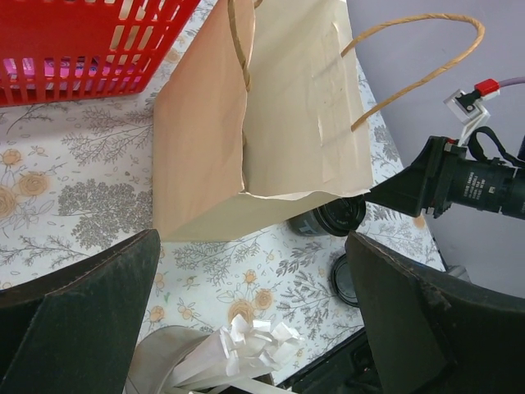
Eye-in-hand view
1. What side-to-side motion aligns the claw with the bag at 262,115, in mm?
Right by 8 millimetres.
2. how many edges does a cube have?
twelve edges
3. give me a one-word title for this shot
workspace
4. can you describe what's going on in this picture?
a tan paper bag with twisted handles sits on a pale floral surface, with a red plastic basket beside it. two dark gripper fingers reach in from the bottom, and another black device pokes in from the right. there are also some dark round items and a bundle of shiny white strips nearby.
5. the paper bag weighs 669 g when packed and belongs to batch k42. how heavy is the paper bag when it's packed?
669 g
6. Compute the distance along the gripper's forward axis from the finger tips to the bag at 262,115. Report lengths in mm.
About 264 millimetres.
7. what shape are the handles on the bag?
curved loops
